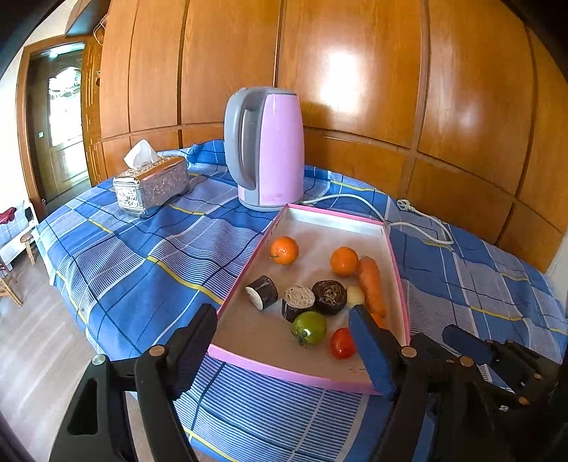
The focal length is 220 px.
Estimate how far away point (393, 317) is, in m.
0.217
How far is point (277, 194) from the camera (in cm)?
40.4
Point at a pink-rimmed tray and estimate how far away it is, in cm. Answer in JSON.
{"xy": [284, 373], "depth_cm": 15.2}
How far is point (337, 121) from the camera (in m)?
0.475
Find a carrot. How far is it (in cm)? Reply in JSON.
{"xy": [371, 284], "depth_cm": 24.3}
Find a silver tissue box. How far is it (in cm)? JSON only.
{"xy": [153, 185], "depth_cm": 39.1}
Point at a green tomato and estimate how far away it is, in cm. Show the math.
Location: (310, 327)
Edges: (291, 328), (327, 328)
Size in the image = 327 − 291 = 36 px
Real size ≈ 3.3 cm
Depth = focal length × real size / size in the image = 220 × 3.3 / 36 = 20.2 cm
